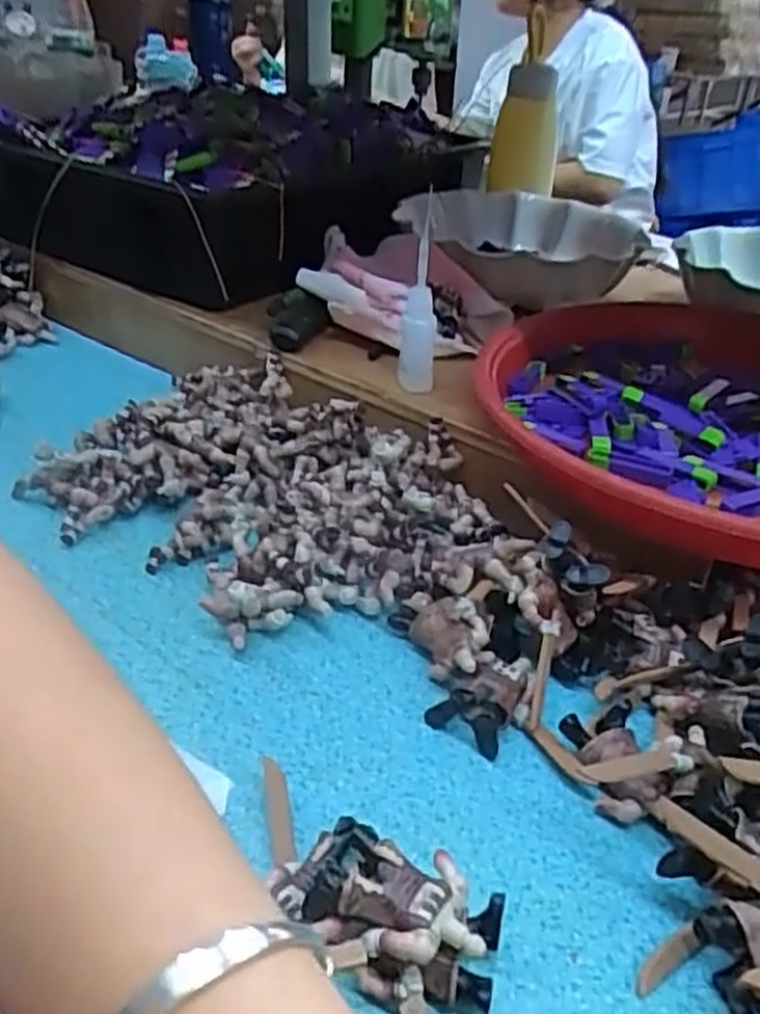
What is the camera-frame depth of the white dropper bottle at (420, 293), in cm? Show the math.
Opposite edges: (424, 196), (414, 393)
Physical span parallel to the image plane: about 12.7 cm
Span in the image = sqrt((424 - 414)^2 + (393 - 196)^2) = 197 px
Focal length: about 830 px
Depth = focal length * physical span / span in the image = 830 * 12.7 / 197 = 53.5 cm
